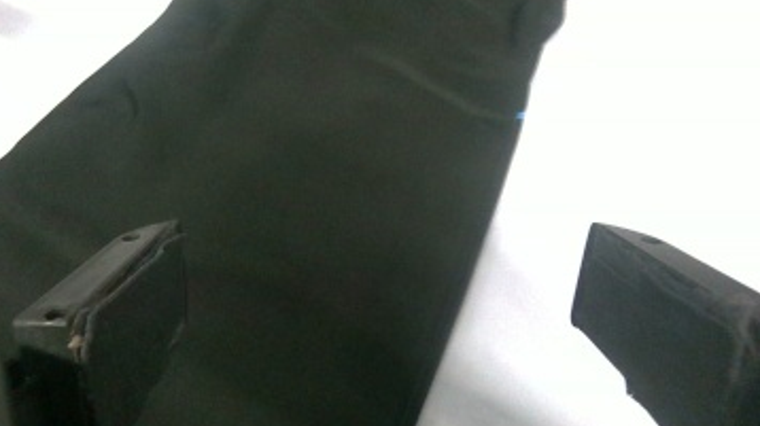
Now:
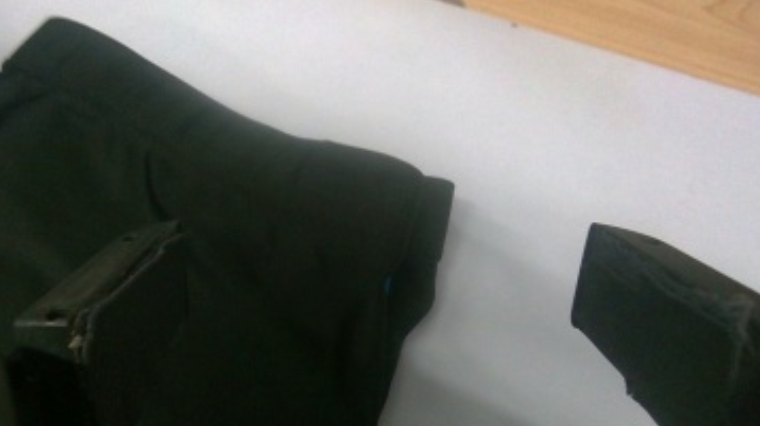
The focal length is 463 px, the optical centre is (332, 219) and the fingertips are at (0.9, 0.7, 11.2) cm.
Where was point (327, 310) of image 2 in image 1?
[504, 5]
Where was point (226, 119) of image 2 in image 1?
out of view
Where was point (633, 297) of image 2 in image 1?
out of view
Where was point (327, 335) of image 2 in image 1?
[500, 24]
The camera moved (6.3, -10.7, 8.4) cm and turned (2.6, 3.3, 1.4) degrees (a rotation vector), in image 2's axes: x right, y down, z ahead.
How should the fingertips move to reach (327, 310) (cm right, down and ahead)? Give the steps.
Match in image 1: (504, 5)
Lens distortion: small
Without the rotation = (504, 5) rotated by (-2.6, -3.3, -1.4) degrees = (466, 30)
Disparity in y = 30 − 310 = -280 px
Pixels from centre = 30 − 219 = -189 px
Depth = (focal length × move down − pixels from centre × move ahead) / disparity = (463 × (-10.7) − (-189) × 8.4) / (-280) = (-4954.1 − (-1587.6)) / (-280) = -3366.5 / (-280) = 12.0 cm
Right of the camera = (x − centre x) × depth / focal length = (327 − 332) × 12.0 / 463 = -0.1 cm
Down from the camera = (y − centre y) × depth / focal length = (310 − 219) × 12.0 / 463 = 2.4 cm
From the fingertips = (right, down, depth) − fingertips = (-0.1, 2.4, 12.0) − (0.9, 0.7, 11.2) = (-1.0, 1.7, 0.8) cm
Between the fingers? no
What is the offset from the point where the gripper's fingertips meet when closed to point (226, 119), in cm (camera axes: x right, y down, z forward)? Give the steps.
Match in image 1: out of view, so can't triangulate
Depth ≈ 16.1 cm
Right of the camera = (x − centre x) × depth / focal length = (226 − 332) × 16.1 / 463 = -3.7 cm
Down from the camera = (y − centre y) × depth / focal length = (119 − 219) × 16.1 / 463 = -3.5 cm
From the fingertips = (right, down, depth) − fingertips = (-3.7, -3.5, 16.1) − (0.9, 0.7, 11.2) = (-4.6, -4.2, 4.9) cm
Between the fingers? no
